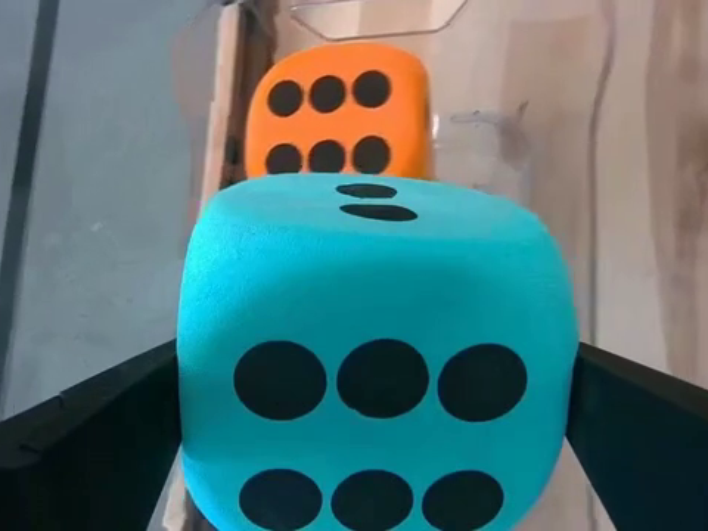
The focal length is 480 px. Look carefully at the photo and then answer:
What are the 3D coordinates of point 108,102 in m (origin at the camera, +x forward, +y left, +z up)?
(1.336, 0.708, 0.469)

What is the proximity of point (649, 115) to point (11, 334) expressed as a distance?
5.193 feet

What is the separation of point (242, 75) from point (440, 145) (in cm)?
13.0

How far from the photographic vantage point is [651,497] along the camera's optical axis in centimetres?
7.9

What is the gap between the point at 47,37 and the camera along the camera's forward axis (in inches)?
55.87

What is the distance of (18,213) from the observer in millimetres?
1360

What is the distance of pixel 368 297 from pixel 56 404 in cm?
5.2

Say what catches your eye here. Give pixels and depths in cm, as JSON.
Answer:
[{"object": "orange-red die", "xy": [338, 114], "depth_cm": 20.1}]

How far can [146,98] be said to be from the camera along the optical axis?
130.6cm

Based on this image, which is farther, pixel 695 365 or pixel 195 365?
pixel 695 365

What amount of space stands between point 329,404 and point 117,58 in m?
1.567

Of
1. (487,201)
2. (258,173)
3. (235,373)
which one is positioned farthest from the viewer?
(258,173)

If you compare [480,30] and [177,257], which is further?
[177,257]

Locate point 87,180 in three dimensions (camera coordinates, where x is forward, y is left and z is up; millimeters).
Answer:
(1318, 759, 242)

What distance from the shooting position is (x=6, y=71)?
143.7cm

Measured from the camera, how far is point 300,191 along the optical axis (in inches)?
4.25

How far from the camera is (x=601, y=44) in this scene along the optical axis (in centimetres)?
26.8

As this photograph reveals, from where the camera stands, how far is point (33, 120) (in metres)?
1.390
